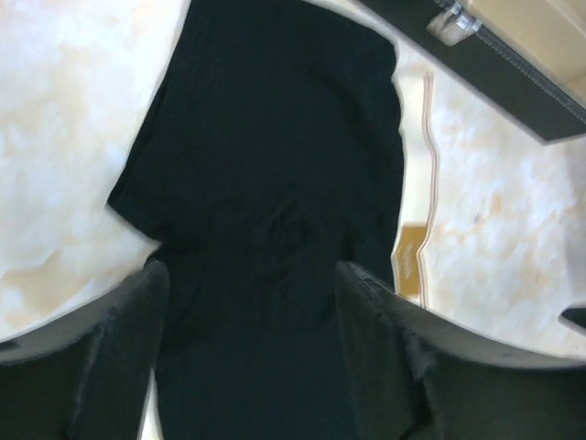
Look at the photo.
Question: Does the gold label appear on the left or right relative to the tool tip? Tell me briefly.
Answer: To center on the gold label, the arm must translate right.

